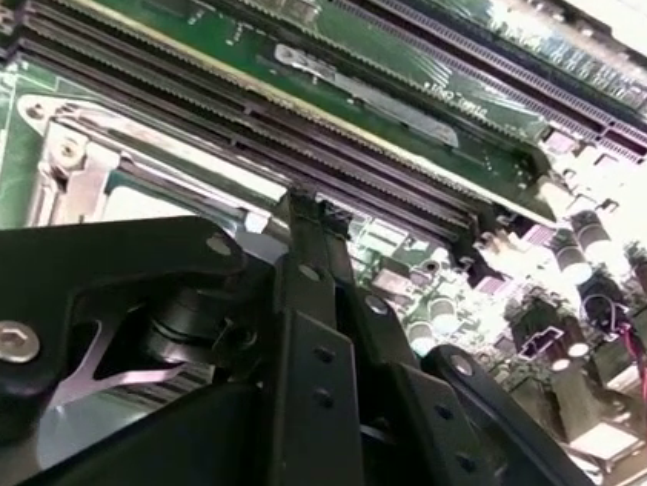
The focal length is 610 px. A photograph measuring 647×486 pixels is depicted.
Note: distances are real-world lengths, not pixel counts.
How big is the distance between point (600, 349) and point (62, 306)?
0.185 m

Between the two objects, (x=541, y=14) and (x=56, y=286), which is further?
(x=541, y=14)

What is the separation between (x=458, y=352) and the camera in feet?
0.417

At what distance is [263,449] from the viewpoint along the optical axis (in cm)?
7.1

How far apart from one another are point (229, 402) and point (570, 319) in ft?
0.502

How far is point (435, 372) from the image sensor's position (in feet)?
0.387

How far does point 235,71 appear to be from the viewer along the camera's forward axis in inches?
4.82

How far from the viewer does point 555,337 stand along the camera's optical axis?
0.643 feet

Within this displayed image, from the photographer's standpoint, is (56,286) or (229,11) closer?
(56,286)

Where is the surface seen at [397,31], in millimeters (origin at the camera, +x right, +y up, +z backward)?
(16, 47, -140)

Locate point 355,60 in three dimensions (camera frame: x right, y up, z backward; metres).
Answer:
(0.008, 0.045, -0.154)

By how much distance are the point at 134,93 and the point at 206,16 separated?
1.29 inches

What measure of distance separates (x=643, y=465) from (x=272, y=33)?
0.172 meters

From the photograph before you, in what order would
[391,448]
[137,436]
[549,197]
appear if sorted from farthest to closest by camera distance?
1. [549,197]
2. [391,448]
3. [137,436]

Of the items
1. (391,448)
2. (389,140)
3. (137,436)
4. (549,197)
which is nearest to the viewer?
(137,436)

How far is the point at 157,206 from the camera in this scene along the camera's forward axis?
0.570ft

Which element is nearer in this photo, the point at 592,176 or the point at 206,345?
the point at 206,345

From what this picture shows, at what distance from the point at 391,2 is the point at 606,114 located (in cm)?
5.8

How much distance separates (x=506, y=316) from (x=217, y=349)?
12.5 centimetres

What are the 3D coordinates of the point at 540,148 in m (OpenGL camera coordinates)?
(0.057, 0.025, -0.169)

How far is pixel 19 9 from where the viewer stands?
0.139 metres

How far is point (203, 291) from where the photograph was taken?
10.5cm

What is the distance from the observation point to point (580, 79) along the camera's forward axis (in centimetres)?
15.6
